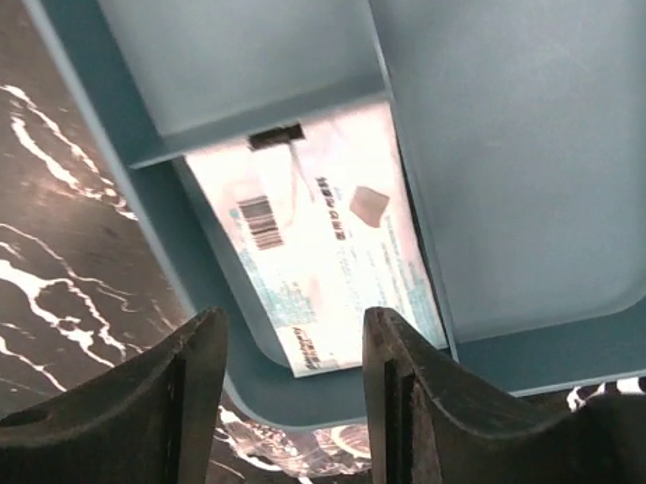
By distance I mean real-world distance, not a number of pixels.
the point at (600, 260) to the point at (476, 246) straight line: 42 mm.
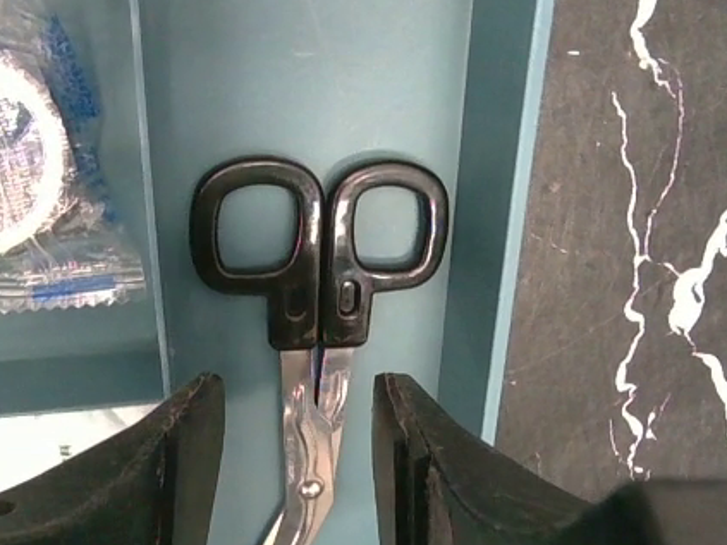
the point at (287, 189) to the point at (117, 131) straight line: 40 mm.
